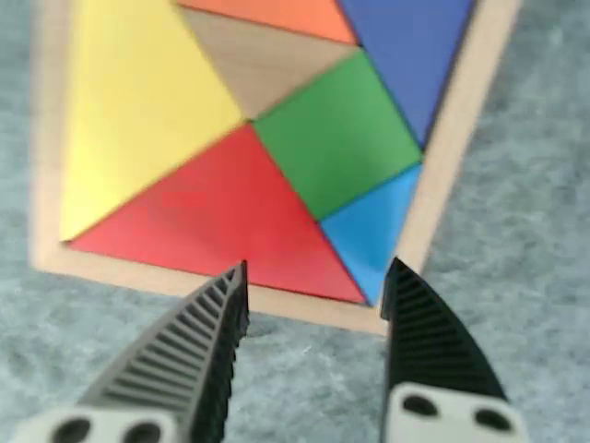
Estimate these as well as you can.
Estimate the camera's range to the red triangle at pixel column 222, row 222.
5 inches.
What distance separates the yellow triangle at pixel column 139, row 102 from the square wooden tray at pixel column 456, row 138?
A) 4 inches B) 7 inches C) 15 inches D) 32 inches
A
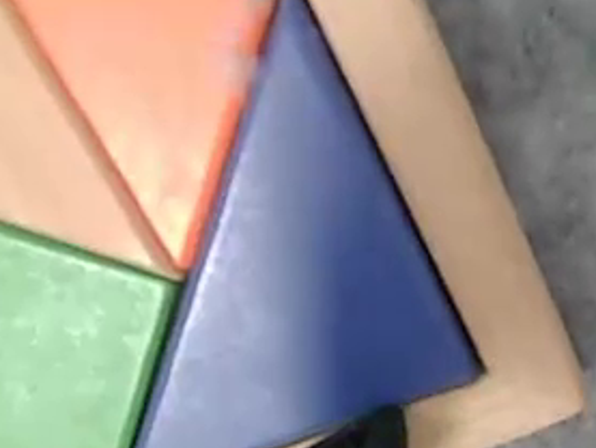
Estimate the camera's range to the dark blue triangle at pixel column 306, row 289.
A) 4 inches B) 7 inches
A
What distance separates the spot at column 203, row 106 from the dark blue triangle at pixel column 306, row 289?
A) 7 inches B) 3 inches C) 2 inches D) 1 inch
D
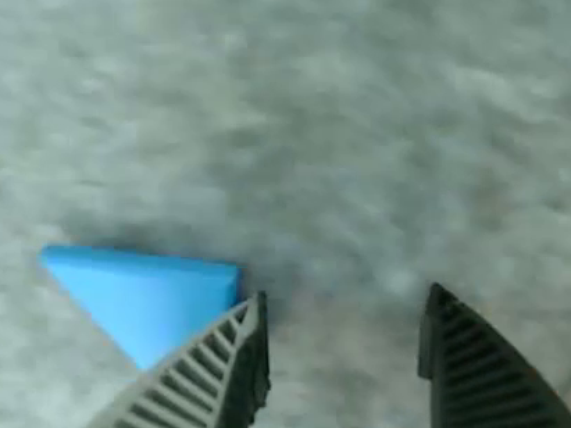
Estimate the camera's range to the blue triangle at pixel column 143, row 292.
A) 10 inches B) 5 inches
B
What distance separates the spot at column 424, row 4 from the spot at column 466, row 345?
2 inches.
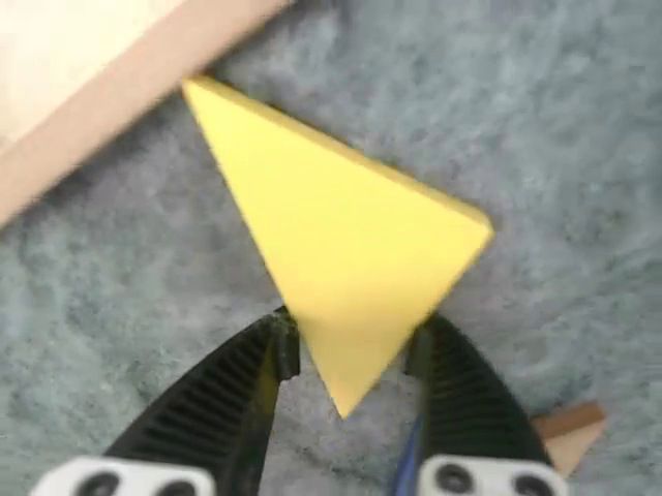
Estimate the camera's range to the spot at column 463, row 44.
3 inches.
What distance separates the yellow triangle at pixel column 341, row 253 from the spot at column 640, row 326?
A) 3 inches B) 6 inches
A
